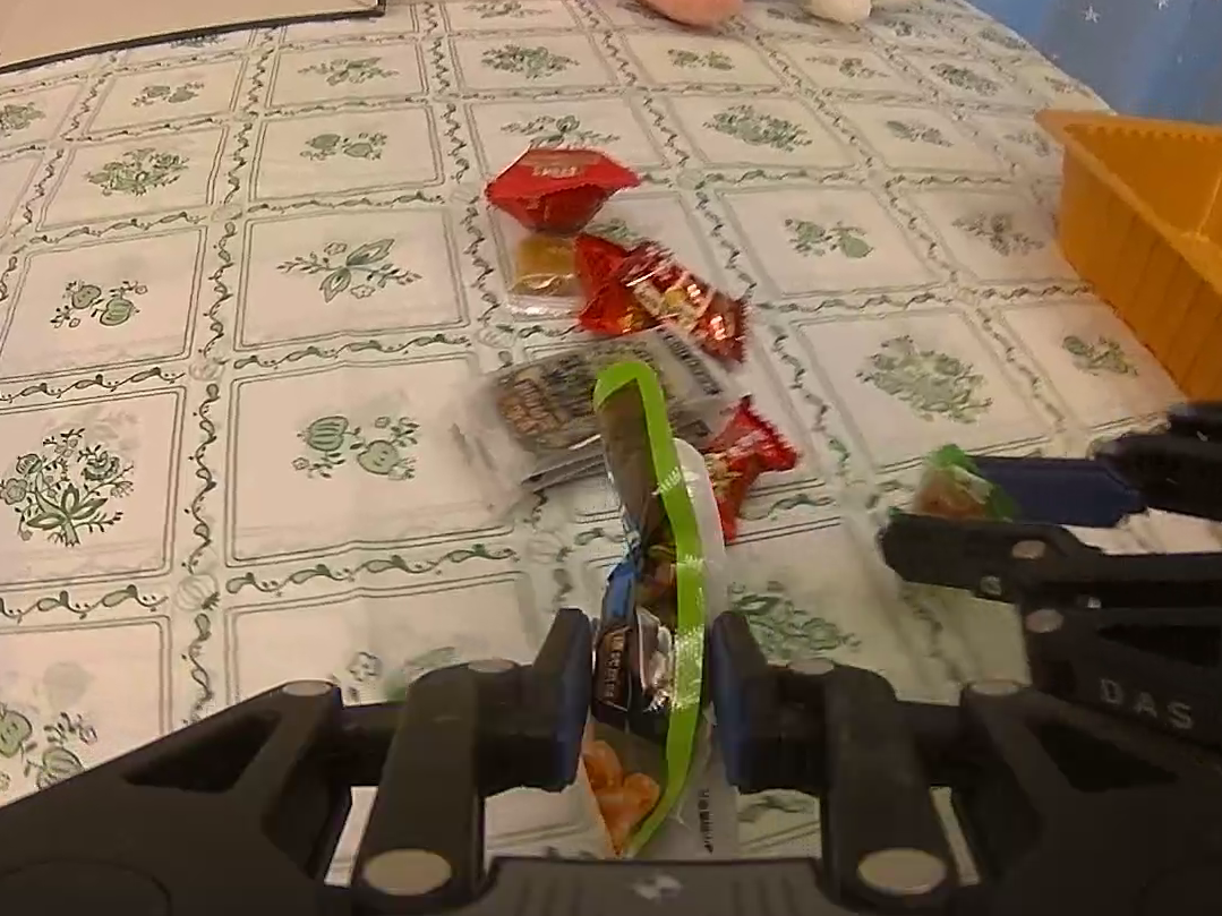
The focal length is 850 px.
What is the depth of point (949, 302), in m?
0.347
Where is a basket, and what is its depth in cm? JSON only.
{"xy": [1221, 309], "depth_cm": 29.1}
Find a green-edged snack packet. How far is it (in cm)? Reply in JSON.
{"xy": [655, 610], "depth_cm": 14.4}
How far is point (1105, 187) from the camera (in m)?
0.328
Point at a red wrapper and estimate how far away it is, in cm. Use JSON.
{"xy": [554, 191], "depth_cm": 29.9}
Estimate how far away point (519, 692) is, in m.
0.101
